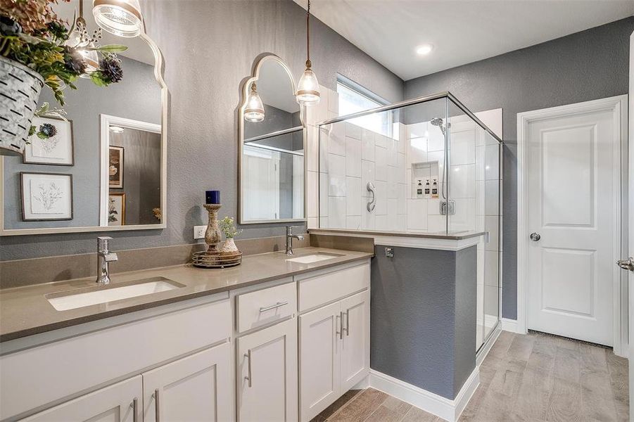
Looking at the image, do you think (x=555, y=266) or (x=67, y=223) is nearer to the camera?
(x=67, y=223)

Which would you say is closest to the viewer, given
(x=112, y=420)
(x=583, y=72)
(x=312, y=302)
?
(x=112, y=420)

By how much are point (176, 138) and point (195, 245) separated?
2.00 ft

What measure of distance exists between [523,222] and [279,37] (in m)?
2.83

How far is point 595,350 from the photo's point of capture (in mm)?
2680

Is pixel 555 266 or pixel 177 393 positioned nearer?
pixel 177 393

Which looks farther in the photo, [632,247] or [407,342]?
[407,342]

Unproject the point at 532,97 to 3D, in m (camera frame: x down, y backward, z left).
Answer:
(-1.12, -3.06, -2.13)

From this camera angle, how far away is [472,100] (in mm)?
3434

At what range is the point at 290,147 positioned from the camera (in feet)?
7.84

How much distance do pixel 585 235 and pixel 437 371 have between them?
2.09 meters

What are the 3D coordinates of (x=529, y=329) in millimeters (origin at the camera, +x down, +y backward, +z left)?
(1178, -3084, -2111)

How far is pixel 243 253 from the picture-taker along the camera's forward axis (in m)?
2.04

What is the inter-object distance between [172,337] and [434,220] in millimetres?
1864

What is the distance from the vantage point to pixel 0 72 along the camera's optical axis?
2.21 ft

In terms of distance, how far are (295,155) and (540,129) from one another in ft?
8.11

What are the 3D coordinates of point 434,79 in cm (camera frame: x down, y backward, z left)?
(-158, -374, -142)

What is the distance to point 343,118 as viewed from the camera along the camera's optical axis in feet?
8.22

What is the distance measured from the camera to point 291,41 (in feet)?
7.96

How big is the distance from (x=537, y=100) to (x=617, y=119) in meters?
0.64

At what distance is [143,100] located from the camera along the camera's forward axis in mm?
1583

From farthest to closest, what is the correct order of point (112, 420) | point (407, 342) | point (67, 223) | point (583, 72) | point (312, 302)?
1. point (583, 72)
2. point (407, 342)
3. point (312, 302)
4. point (67, 223)
5. point (112, 420)

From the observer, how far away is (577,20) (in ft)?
8.84
